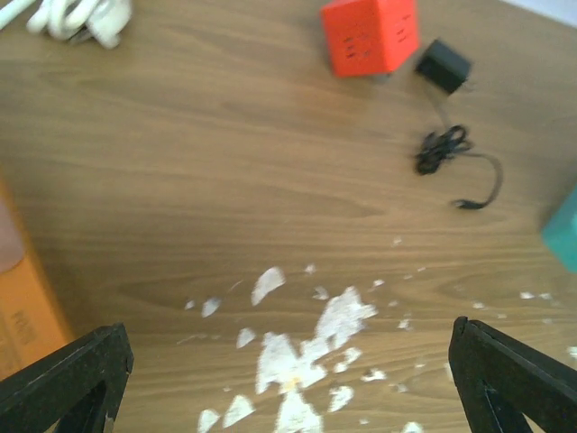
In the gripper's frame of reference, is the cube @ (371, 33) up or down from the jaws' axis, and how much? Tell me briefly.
Jog 8.5 cm up.
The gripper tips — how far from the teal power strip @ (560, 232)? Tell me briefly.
About 33.6 cm.
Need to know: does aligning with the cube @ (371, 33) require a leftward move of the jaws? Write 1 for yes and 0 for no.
0
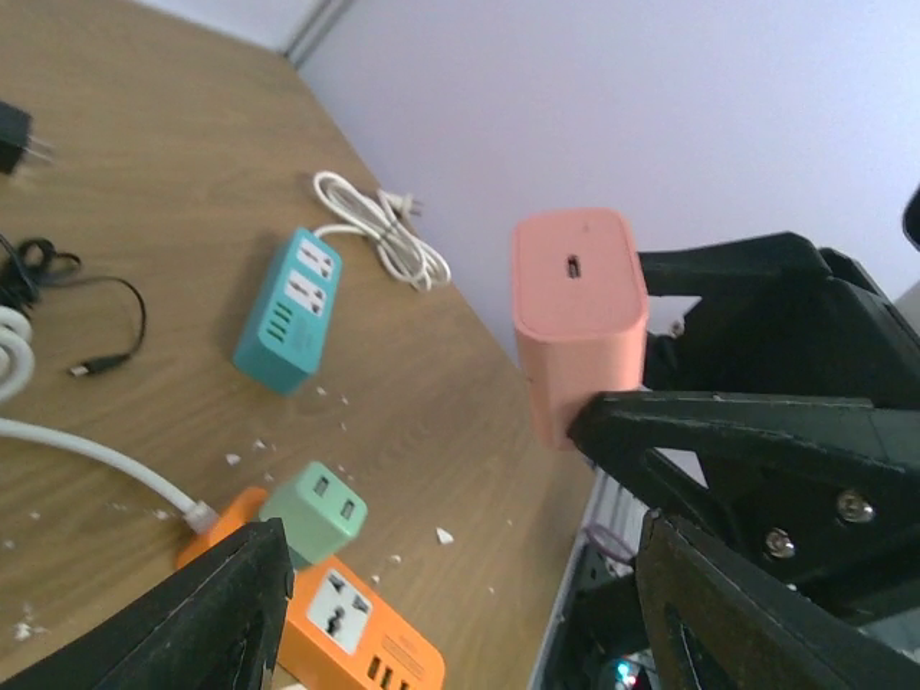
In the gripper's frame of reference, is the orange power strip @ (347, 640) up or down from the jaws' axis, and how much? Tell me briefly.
Jog 19.1 cm down.
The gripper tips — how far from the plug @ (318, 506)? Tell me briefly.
About 19.3 cm.
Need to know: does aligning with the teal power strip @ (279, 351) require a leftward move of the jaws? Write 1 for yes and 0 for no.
1
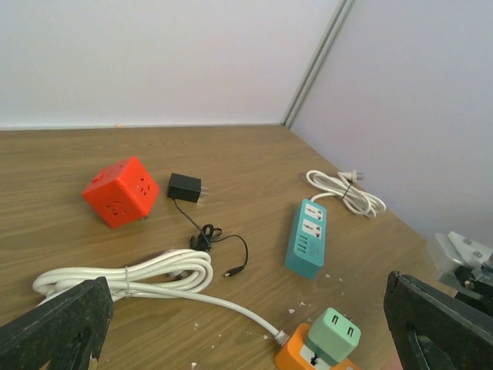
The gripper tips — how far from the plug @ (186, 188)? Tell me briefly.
About 38.3 cm.
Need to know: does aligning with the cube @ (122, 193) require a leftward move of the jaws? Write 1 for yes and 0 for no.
1
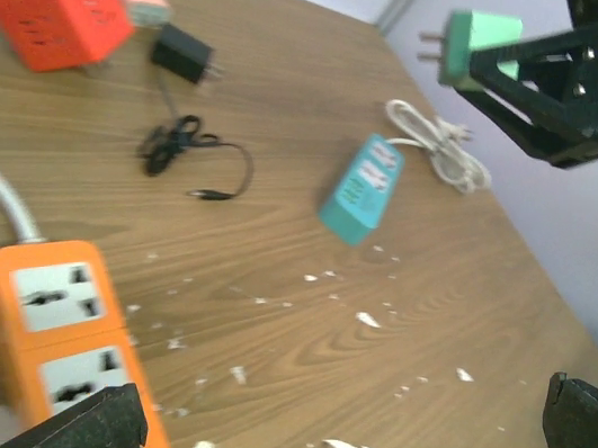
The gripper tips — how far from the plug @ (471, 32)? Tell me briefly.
About 25.6 cm.
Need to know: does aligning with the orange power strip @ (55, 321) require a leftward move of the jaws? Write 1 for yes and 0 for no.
1
